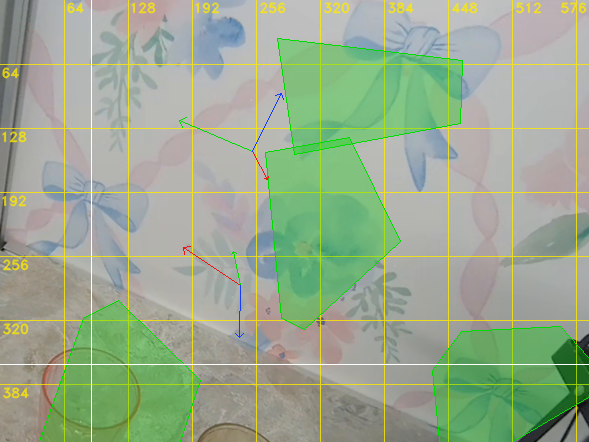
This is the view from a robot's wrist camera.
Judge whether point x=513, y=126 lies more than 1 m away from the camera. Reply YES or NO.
NO
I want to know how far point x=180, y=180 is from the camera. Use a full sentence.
From the viewpoint of this photo, point x=180, y=180 is 0.628 m away.
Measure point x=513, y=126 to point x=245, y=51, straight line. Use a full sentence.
The actual distance between point x=513, y=126 and point x=245, y=51 is close to 0.278 m.
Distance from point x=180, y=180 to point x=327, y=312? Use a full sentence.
The vector from point x=327, y=312 to point x=180, y=180 has a length of 0.245 m.
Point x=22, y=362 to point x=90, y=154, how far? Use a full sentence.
The distance of point x=22, y=362 from point x=90, y=154 is about 0.253 m.
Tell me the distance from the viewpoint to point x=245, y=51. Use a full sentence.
The distance between the lens and point x=245, y=51 is 0.579 m.
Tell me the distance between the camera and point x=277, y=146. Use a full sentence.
The z-distance from the camera to point x=277, y=146 is 0.615 m.
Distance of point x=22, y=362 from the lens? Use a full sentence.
The depth at point x=22, y=362 is 0.481 m.
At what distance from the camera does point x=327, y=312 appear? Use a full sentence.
Seen from the camera, point x=327, y=312 lies at a depth of 0.693 m.
